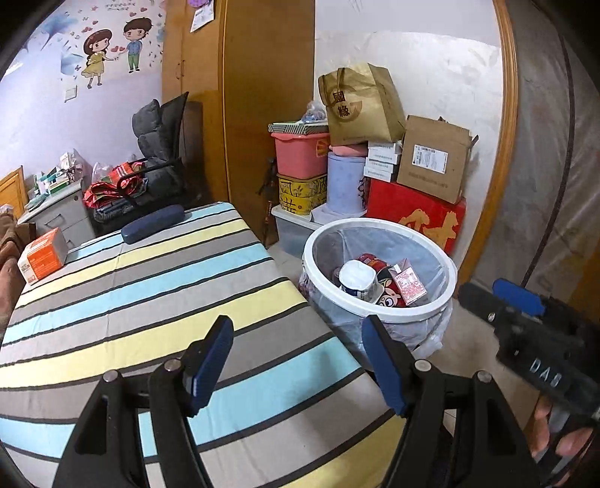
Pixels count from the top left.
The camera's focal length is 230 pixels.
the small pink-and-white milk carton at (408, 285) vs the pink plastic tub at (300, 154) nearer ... small pink-and-white milk carton
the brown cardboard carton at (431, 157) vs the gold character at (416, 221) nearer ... brown cardboard carton
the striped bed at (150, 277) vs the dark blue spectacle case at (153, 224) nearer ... striped bed
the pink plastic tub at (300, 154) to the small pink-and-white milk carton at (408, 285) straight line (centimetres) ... 76.0
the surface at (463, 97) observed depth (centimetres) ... 53.9
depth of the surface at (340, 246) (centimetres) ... 43.0
